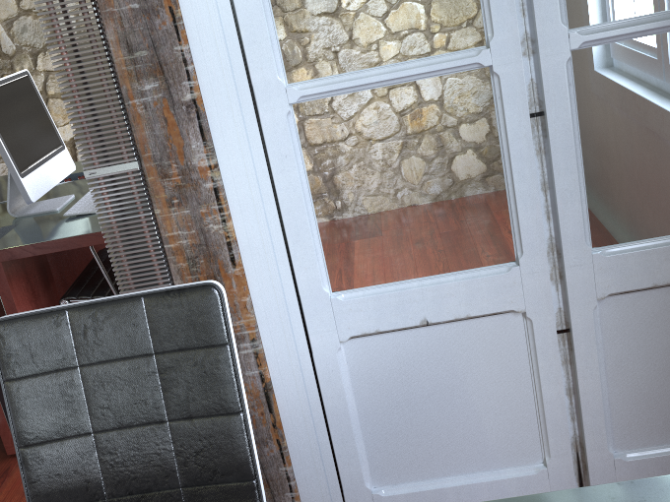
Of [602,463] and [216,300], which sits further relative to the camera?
[602,463]

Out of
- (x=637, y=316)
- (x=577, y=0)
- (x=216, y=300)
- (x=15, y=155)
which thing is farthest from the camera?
(x=15, y=155)

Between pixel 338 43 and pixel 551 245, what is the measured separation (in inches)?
23.8

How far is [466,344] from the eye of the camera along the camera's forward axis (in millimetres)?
1892

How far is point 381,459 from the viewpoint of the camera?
1994mm

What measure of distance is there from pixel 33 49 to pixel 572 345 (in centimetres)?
370

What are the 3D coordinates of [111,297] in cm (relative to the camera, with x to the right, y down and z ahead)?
(-39, 8, 154)

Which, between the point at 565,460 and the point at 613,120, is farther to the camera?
the point at 565,460

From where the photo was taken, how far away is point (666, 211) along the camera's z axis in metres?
1.78

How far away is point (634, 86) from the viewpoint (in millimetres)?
1694

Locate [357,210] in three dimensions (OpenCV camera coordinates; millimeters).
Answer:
(46, -84, 1795)

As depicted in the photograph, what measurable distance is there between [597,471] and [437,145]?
2.75 ft

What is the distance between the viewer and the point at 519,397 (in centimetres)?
193

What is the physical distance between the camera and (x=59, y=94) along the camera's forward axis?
4709mm

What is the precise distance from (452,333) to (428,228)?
0.25 metres

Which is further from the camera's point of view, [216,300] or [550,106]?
[550,106]

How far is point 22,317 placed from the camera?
1.55 m

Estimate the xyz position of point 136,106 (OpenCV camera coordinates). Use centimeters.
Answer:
(-39, -28, 172)

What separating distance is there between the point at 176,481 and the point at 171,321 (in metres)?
0.29

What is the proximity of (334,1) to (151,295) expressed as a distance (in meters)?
0.65

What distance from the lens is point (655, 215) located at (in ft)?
5.84

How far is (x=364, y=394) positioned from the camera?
76.4 inches

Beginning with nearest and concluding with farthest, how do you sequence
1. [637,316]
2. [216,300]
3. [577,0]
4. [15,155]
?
[216,300] < [577,0] < [637,316] < [15,155]
